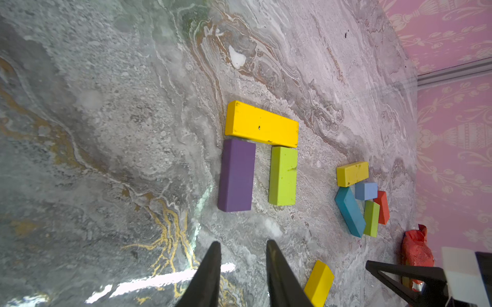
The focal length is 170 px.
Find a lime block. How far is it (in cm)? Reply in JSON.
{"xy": [283, 175], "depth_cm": 18.9}
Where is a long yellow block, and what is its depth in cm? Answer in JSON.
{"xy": [261, 124], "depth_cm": 17.3}
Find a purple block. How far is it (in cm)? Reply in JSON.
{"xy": [236, 175], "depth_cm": 15.5}
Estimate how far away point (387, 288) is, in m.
0.405
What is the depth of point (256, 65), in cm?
19.0
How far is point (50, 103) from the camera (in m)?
0.100
